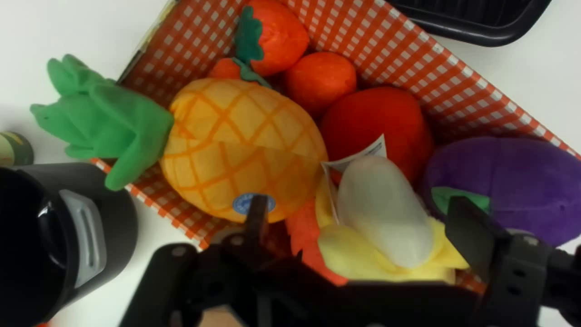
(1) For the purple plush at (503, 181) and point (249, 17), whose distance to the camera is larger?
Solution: point (249, 17)
